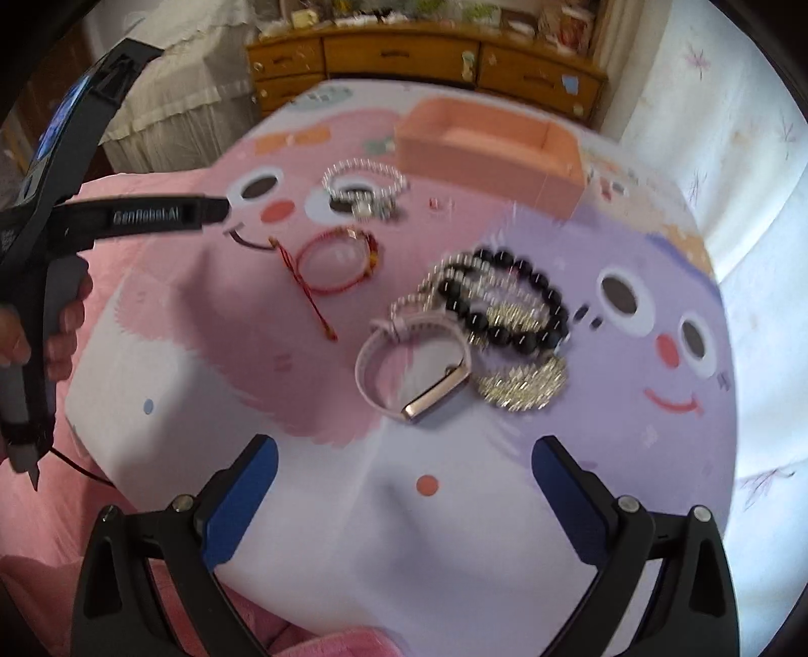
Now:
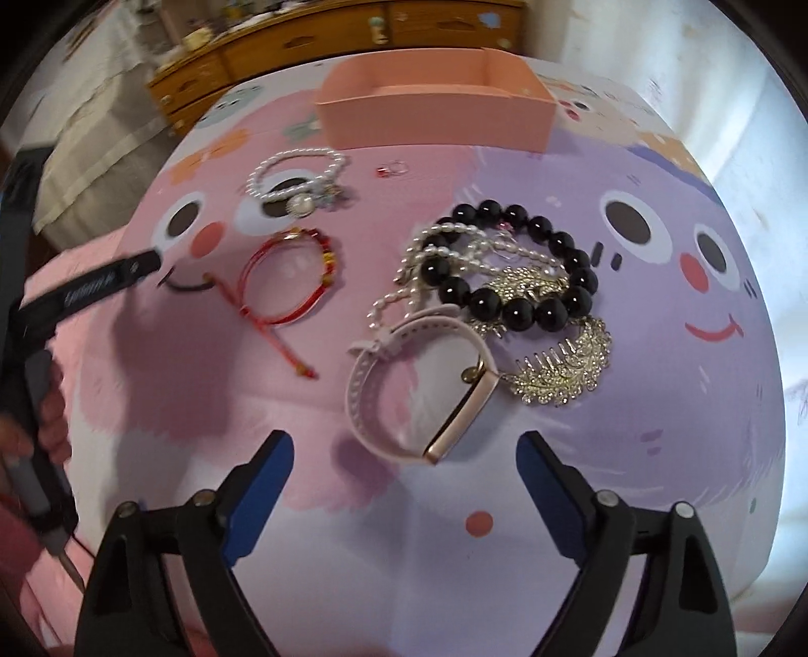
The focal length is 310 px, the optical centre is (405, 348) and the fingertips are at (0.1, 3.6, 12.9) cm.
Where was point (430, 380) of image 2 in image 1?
[422, 365]
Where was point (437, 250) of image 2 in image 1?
[454, 276]
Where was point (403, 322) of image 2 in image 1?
[415, 316]
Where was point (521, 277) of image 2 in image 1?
[510, 312]
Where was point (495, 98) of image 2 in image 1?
[537, 169]
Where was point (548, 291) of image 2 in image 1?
[527, 327]
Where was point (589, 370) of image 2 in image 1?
[544, 393]
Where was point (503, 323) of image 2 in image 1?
[487, 340]
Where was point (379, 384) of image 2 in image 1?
[383, 358]
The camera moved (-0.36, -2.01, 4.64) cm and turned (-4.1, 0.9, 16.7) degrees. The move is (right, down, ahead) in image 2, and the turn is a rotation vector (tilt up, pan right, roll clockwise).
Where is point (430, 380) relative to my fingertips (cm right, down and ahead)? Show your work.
Match in image 1: (422, 365)
Lens distortion: small
With the camera's turn undone = (422, 365) rotated by (4.1, -0.9, -16.7) degrees = (418, 338)
Disparity in y = 338 - 380 = -42 px
Pixels from centre = 338 - 348 = -10 px
Depth = (focal length * move down - pixels from centre * move ahead) / disparity = (310 * (-2.01) - (-10) * 4.64) / (-42) = (-623.1 - (-46.4)) / (-42) = -576.7 / (-42) = 13.7 cm
Right of the camera = (x - centre x) * depth / focal length = (430 - 405) * 13.7 / 310 = 1.1 cm
Down from the camera = (y - centre y) * depth / focal length = (380 - 348) * 13.7 / 310 = 1.4 cm
Offset = (right, down, depth) - fingertips = (1.1, 1.4, 13.7) - (0.1, 3.6, 12.9) = (1.0, -2.2, 0.8) cm
Is that point where the fingertips would close? no
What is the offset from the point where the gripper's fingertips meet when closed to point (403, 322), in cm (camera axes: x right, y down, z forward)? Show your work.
Match in image 1: (415, 316)
Lens distortion: small
With the camera's turn undone = (415, 316) rotated by (4.1, -0.9, -16.7) degrees = (397, 293)
Disparity in y = 293 - 322 = -29 px
Pixels from centre = 293 - 348 = -55 px
Depth = (focal length * move down - pixels from centre * move ahead) / disparity = (310 * (-2.01) - (-55) * 4.64) / (-29) = (-623.1 - (-255.2)) / (-29) = -367.9 / (-29) = 12.7 cm
Right of the camera = (x - centre x) * depth / focal length = (403 - 405) * 12.7 / 310 = -0.1 cm
Down from the camera = (y - centre y) * depth / focal length = (322 - 348) * 12.7 / 310 = -1.1 cm
Offset = (right, down, depth) - fingertips = (-0.1, -1.1, 12.7) - (0.1, 3.6, 12.9) = (-0.2, -4.7, -0.2) cm
Is that point where the fingertips would close? no
